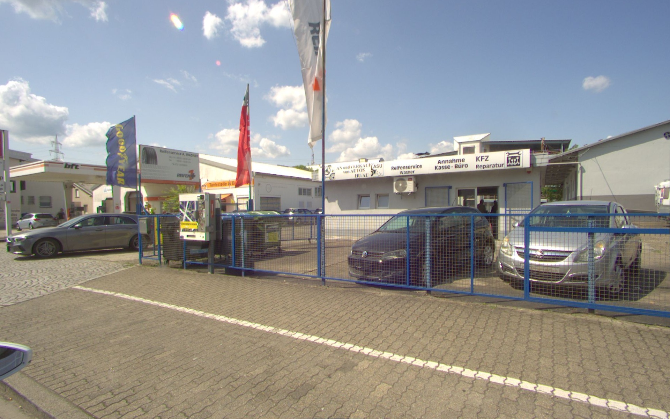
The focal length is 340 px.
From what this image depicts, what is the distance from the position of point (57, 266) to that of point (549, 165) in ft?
50.9

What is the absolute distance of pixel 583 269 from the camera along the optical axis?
194 inches

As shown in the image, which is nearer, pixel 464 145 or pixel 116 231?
pixel 116 231

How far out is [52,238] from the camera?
1118 centimetres

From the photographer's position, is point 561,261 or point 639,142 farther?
point 639,142

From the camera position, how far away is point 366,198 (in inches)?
778

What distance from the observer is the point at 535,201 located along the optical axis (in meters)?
12.6

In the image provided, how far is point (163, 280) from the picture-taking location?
23.1 feet

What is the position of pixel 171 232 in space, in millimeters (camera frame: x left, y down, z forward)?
(4233, 401, 8818)

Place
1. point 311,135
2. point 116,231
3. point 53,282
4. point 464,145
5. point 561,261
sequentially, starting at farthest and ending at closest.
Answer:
1. point 464,145
2. point 116,231
3. point 53,282
4. point 311,135
5. point 561,261

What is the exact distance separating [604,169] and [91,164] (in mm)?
39795

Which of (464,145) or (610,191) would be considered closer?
(610,191)

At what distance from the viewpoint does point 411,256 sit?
5.48 meters

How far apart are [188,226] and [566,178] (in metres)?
48.6

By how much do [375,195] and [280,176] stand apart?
18047mm

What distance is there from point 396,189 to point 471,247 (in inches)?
398

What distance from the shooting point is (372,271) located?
20.8 ft

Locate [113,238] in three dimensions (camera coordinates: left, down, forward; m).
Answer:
(8.08, 0.79, 12.46)

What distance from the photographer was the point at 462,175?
13.9 metres

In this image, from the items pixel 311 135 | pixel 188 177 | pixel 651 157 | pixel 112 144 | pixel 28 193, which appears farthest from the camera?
pixel 28 193

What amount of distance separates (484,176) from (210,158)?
102 feet

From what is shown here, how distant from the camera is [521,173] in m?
12.8

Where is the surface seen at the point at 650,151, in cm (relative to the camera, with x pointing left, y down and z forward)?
(-2345, -458, 2546)
